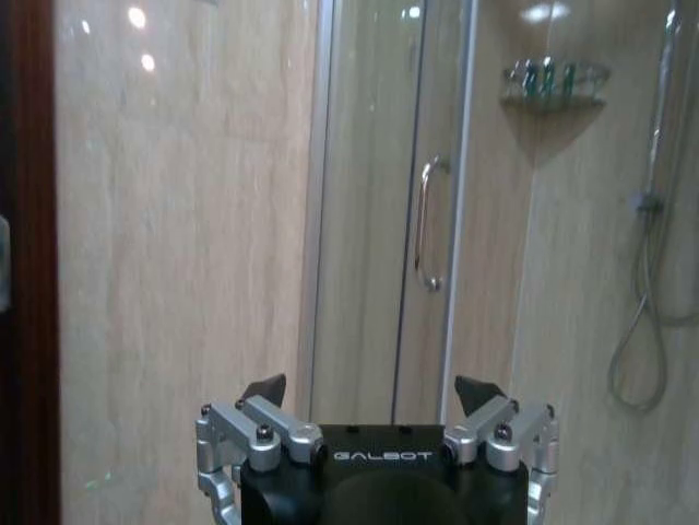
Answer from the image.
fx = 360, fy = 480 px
- Pick the farther one: the point at (579,232) or the point at (240,44).
- the point at (579,232)
- how much behind the point at (110,102) is the point at (343,275)
- 201 mm
- At what distance from the camera does the point at (222,219) appear?
- 794 mm
- Given 260 mm, is the point at (428,391) nearer the camera than that?
- nope
